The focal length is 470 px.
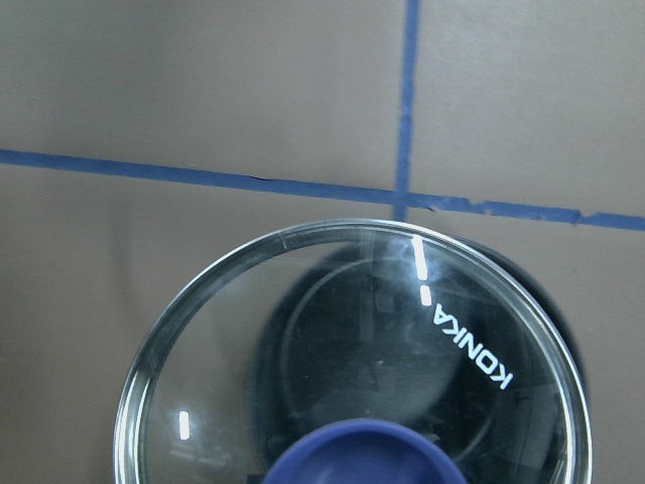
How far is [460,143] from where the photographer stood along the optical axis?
0.331 meters

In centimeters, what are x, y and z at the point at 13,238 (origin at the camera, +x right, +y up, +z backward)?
(-21.3, 0.4, -32.2)

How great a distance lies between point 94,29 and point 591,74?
0.354 m

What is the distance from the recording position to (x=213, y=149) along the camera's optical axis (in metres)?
0.327

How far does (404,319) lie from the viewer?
0.770ft

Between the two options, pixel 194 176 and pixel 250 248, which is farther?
pixel 194 176

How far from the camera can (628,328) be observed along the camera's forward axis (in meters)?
0.330

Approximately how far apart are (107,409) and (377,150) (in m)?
0.258

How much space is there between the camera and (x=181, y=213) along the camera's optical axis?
12.82 inches

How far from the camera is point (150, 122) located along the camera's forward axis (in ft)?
1.073

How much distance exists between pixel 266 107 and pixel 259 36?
0.051 m

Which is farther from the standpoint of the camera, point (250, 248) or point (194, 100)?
point (194, 100)

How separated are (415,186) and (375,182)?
1.12 inches

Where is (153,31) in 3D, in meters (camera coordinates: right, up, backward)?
(-0.119, 0.150, -0.329)

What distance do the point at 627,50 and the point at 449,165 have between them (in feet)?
0.509

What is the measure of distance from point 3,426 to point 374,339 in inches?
10.50

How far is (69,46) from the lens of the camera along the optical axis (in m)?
0.327

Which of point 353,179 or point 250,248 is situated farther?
point 353,179

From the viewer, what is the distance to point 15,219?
1.057 feet

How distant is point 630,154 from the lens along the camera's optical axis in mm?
334

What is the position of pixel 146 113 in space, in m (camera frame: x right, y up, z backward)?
(-0.123, 0.092, -0.327)
